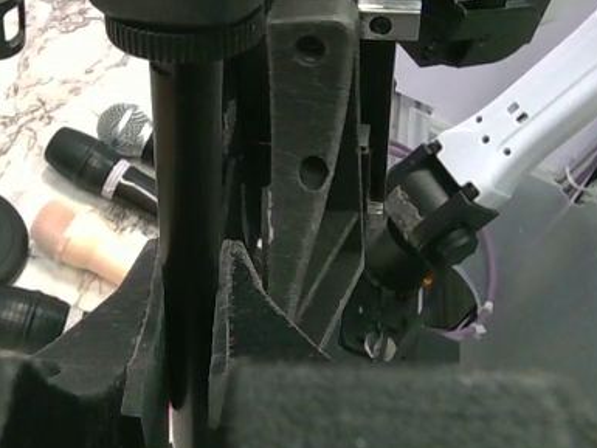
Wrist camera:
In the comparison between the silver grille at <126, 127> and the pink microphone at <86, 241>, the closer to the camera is the pink microphone.
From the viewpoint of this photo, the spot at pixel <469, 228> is 50.2 cm away.
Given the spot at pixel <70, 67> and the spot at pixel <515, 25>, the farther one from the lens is the spot at pixel <70, 67>.
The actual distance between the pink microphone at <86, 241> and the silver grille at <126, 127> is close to 13.0 cm.
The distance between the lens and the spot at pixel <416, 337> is 57.4 cm.
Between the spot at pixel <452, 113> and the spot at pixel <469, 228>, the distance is 35.8 cm.
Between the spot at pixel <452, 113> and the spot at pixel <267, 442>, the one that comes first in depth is the spot at pixel <267, 442>.
